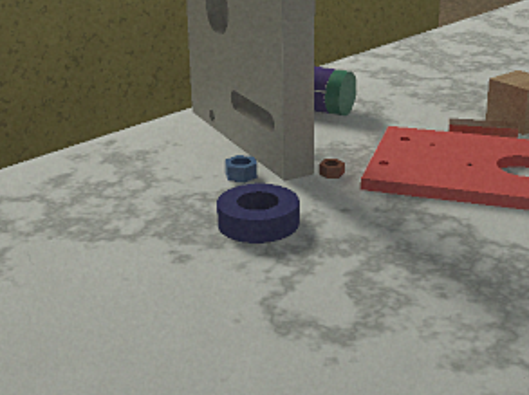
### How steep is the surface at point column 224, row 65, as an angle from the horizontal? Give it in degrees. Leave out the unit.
90

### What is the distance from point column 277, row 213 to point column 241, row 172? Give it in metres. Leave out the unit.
0.100

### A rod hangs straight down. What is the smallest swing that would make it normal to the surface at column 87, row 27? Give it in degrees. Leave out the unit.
90

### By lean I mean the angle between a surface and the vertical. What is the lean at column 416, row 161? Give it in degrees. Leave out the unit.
90

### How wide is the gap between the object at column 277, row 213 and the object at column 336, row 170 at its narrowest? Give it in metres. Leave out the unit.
0.066

